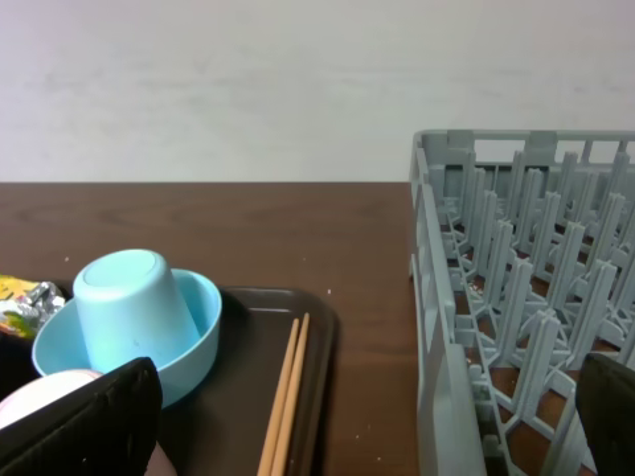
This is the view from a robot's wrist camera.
1. Fill the blank with right or left so the sentence is incorrect for the camera view: 'The gripper is not to the ___ of the light-blue cup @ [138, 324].'
right
2. If the picture stays fixed, which way must the frame move to put the light-blue cup in the centre, left or right?
left
3. If the blue bowl @ [61, 355] swapped spots with whatever lies at the centre of the frame, would the centre item head left or right?
left
